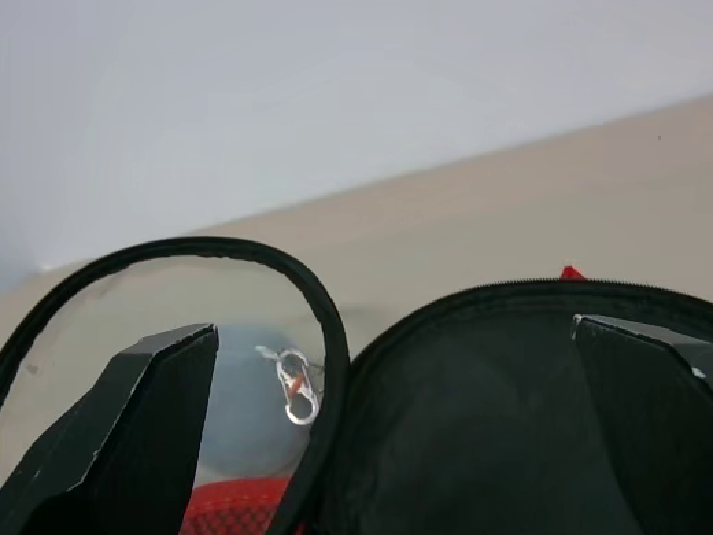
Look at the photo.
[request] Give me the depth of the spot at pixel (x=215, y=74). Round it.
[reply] 57 cm.
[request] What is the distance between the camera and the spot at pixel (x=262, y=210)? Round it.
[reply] 67 cm.
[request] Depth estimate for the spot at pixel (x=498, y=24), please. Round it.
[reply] 51 cm.
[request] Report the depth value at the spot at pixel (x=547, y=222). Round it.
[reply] 41 cm.
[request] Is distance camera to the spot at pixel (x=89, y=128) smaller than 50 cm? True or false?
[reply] False.
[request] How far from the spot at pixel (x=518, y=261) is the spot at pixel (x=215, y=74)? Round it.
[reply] 38 cm.
